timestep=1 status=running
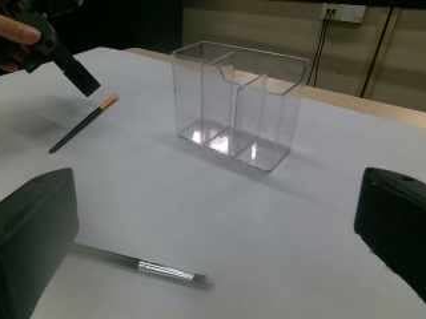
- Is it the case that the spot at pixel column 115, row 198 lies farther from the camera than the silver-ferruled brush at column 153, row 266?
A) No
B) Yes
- B
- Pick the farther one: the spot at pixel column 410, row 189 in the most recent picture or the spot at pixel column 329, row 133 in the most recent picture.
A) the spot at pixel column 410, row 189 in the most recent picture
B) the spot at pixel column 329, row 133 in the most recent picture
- B
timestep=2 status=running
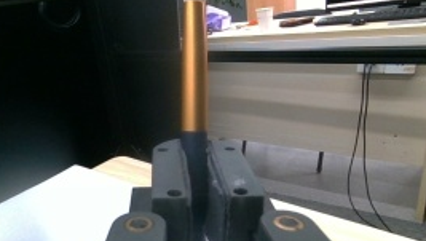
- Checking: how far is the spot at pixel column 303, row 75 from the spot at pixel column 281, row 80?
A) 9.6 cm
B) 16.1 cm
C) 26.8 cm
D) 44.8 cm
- A
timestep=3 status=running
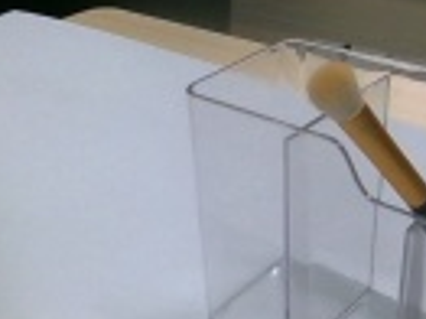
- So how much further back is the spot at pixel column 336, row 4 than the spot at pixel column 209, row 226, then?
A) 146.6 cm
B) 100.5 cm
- A
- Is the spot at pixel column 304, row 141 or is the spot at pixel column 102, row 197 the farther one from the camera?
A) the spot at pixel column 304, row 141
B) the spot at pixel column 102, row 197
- B
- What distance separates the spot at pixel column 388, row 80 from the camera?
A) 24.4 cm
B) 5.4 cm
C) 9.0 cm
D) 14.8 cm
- A
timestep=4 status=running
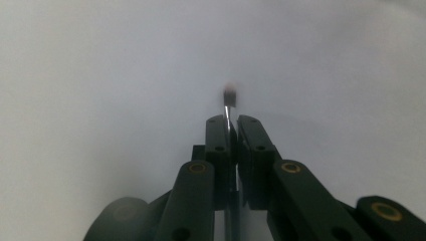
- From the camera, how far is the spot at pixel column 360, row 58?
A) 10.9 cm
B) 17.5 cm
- A
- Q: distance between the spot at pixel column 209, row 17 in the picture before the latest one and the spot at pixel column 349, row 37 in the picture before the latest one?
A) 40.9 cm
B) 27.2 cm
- A
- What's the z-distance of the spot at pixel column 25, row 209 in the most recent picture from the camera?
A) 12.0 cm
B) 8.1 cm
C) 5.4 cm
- A
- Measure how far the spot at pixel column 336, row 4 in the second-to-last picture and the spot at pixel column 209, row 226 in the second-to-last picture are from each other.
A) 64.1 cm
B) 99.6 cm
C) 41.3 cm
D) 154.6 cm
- D
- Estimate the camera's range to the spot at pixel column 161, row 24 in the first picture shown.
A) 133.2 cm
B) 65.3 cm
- A
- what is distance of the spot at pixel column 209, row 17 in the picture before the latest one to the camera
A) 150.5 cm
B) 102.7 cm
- A
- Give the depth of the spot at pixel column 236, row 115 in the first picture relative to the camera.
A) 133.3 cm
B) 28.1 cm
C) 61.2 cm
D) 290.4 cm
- B
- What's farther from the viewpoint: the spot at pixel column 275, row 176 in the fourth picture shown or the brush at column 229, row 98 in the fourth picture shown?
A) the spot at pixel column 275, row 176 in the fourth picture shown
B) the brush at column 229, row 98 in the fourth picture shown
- B
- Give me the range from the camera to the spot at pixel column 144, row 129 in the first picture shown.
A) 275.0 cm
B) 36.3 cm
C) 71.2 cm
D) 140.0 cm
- B
